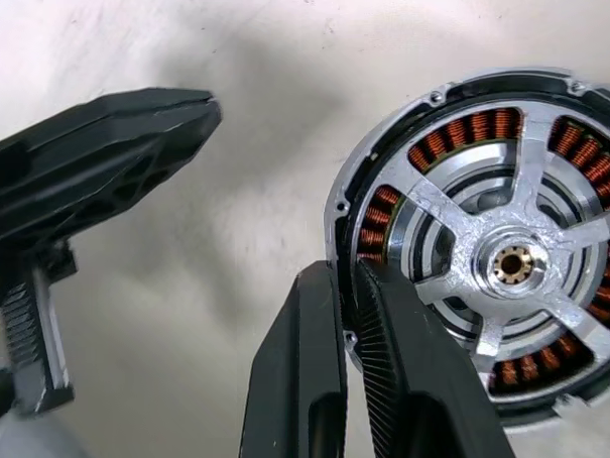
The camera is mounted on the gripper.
Along the optical axis, what's the offset from the motor housing @ (483, 248) to point (277, 142), in centimetres? Format: JSON
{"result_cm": 8.3}
What's the camera's distance to the silver spoked rotor @ (510, 263), in centimetres? Format: JSON
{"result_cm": 8.9}
does point (397, 401) sit further than 4 centimeters away from the lens
Format: JSON
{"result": true}
How much larger is the depth of point (107, 212) than that of point (300, 346), in centimetres? Format: JSON
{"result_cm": 5.4}
What distance is point (138, 303) from the camera at, in centimetres? Format: JSON
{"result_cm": 19.3}
What's the distance to point (209, 380) from the camera position, in centimetres? Format: JSON
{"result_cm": 18.5}
what depth is point (168, 303) at
Use centimetres. Format: JSON
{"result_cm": 18.9}
